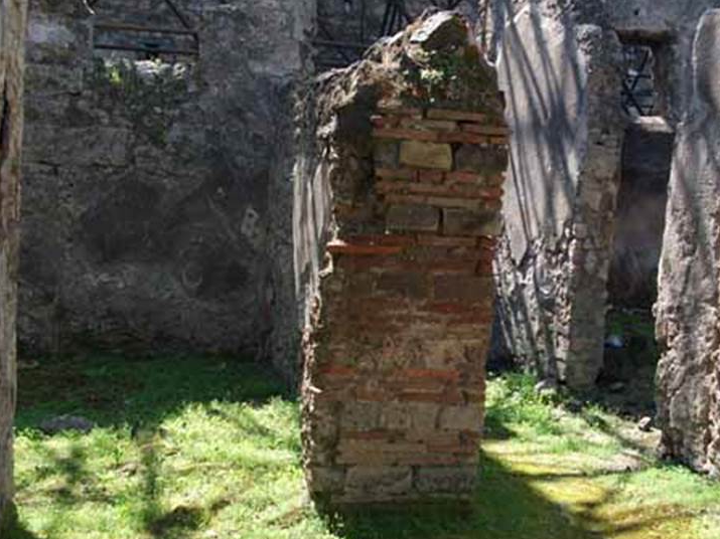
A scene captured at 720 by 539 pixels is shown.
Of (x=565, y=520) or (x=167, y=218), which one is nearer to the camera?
(x=565, y=520)

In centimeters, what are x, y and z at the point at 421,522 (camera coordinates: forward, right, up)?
(466, 28, -116)

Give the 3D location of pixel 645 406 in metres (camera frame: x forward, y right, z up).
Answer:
(7.11, 2.00, -0.96)

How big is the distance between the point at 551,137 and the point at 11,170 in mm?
4908

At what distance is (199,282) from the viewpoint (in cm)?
873

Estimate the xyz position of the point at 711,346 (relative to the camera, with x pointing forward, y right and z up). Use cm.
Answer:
(538, 187, -41)

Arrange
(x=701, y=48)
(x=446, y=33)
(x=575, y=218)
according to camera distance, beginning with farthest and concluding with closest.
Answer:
(x=575, y=218), (x=701, y=48), (x=446, y=33)

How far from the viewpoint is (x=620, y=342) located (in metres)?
7.95

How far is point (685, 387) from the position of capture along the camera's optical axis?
5.60 m

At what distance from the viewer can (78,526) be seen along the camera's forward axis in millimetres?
4525

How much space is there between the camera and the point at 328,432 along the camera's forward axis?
4615mm

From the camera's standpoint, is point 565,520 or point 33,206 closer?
point 565,520

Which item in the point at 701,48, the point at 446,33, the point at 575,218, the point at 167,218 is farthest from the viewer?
the point at 167,218

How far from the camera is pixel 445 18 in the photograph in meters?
4.56

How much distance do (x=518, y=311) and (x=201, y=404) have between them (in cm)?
282

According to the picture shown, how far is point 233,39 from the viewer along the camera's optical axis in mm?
8837

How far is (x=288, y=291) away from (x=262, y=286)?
4.00ft

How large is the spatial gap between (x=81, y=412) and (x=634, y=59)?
945 cm

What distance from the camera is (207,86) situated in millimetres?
8802

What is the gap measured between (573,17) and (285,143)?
2.37m

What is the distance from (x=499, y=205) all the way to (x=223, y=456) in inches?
83.1

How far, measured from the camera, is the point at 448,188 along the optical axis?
4.54m

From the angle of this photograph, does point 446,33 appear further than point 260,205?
No
